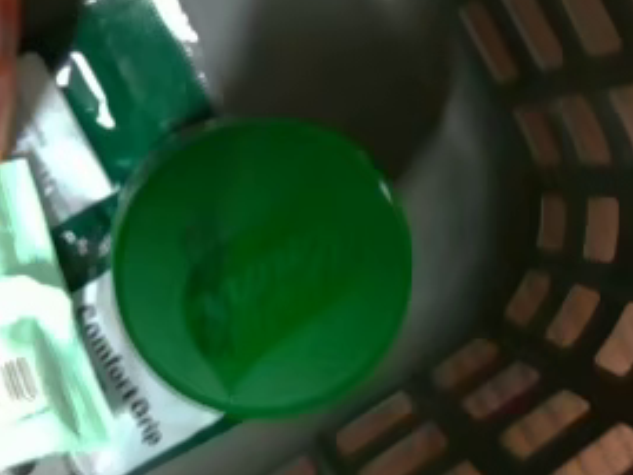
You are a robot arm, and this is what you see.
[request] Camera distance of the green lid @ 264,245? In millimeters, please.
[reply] 159mm
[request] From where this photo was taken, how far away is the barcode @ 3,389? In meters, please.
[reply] 0.212m
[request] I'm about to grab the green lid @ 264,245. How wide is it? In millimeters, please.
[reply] 61mm
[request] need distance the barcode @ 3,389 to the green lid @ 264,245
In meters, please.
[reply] 0.099m
